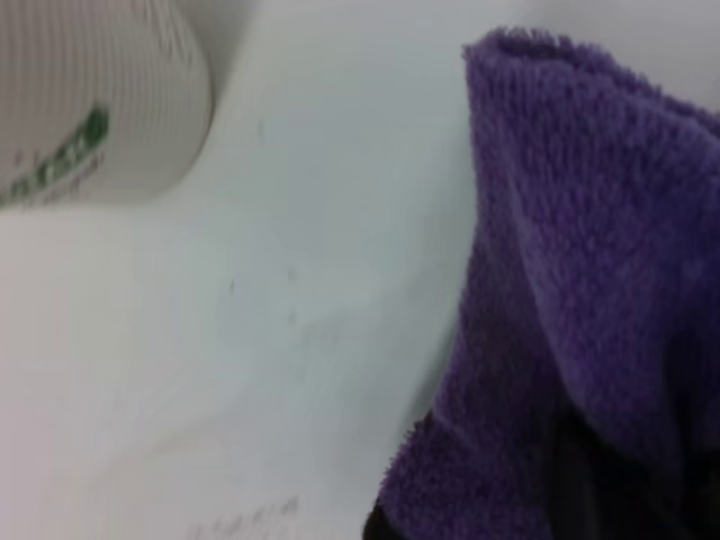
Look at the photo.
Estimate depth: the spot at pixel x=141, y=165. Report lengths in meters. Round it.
Approximately 0.15 m
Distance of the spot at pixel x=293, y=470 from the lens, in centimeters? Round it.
Approximately 18 cm
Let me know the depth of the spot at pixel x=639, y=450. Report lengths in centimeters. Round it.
Approximately 10 cm
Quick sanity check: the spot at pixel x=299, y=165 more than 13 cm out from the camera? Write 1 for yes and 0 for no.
1
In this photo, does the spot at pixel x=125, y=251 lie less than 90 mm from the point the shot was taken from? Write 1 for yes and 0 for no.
0
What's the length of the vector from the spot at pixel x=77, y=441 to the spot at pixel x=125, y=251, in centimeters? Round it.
Approximately 6 cm
